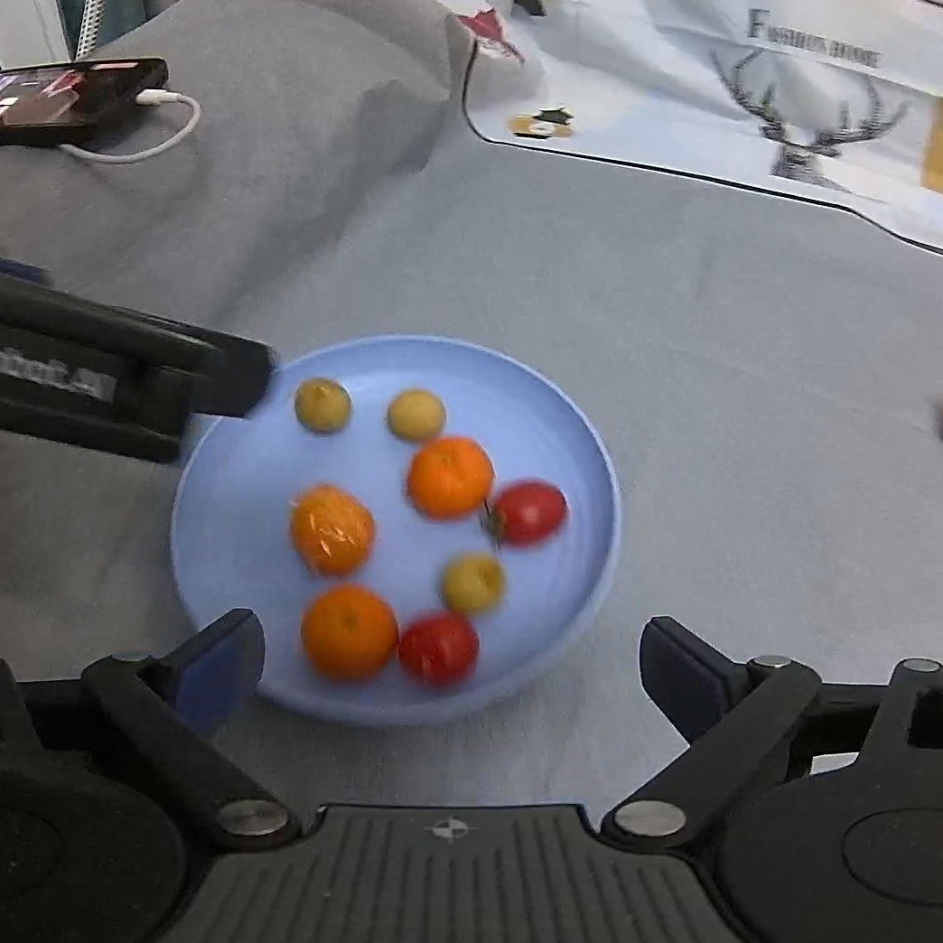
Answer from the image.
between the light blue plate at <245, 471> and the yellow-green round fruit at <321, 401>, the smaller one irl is the yellow-green round fruit.
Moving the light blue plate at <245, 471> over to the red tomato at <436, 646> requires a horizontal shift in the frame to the right.
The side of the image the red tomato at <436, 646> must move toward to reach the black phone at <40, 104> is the left.
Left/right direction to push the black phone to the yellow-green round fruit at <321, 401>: right.
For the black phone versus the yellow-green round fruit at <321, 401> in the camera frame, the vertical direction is up.
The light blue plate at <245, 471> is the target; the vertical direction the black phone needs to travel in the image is down.
